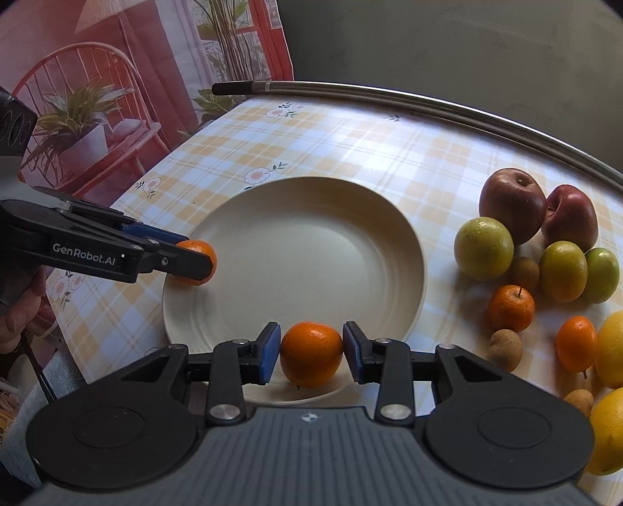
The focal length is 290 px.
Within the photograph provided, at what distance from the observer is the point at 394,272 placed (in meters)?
0.206

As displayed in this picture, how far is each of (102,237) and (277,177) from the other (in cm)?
22.4

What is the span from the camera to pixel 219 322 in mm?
210

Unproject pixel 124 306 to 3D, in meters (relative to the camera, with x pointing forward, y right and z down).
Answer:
(0.236, -0.177, 0.046)

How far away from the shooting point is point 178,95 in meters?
0.662

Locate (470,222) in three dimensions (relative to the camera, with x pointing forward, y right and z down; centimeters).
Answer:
(18.7, 11.8, -2.6)

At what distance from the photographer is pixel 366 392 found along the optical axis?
0.536 ft

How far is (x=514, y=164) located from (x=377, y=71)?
124.2 centimetres

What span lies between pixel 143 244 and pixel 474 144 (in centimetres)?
37.2

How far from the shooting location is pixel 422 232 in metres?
0.236

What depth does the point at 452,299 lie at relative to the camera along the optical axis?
0.195 meters

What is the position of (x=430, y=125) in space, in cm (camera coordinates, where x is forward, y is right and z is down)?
(34.6, 16.7, -18.3)

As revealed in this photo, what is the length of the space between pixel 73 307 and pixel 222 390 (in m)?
0.308

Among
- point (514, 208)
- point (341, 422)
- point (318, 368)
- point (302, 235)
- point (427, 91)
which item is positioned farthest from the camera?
point (427, 91)

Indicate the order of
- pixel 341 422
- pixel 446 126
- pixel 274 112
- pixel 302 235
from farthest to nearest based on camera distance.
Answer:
1. pixel 274 112
2. pixel 446 126
3. pixel 302 235
4. pixel 341 422

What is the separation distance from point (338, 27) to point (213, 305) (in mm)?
1504

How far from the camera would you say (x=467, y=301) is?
0.627ft

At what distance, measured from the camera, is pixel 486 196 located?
0.650 ft

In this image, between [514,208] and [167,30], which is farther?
[167,30]

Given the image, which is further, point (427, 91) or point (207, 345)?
point (427, 91)

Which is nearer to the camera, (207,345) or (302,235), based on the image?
(207,345)

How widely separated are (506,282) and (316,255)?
0.158 metres

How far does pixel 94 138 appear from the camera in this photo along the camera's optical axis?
0.537 m
